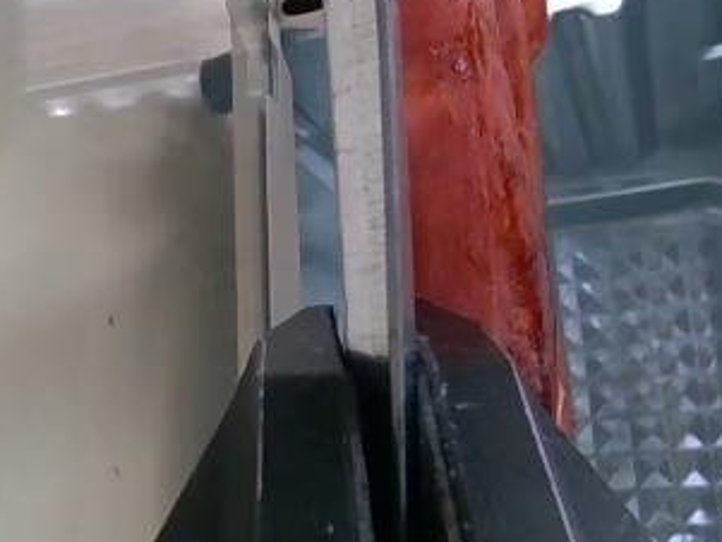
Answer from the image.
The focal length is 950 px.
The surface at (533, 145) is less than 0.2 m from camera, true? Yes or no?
Yes.

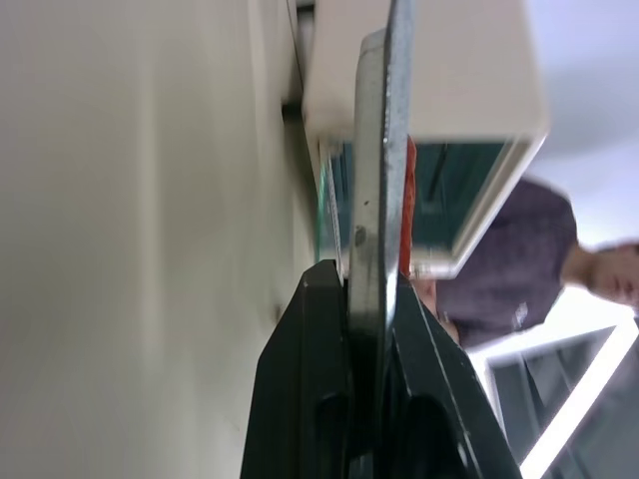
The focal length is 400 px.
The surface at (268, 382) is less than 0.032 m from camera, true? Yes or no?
No.

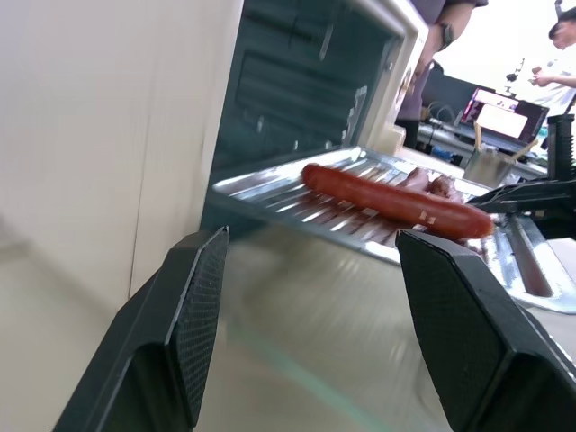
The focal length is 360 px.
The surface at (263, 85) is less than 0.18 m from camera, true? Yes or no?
No.

